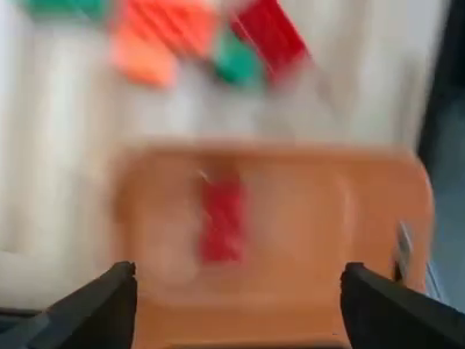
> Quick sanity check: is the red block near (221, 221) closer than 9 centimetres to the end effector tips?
nope
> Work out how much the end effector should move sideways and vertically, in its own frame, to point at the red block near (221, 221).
0.2 centimetres to the right / 5.0 centimetres down
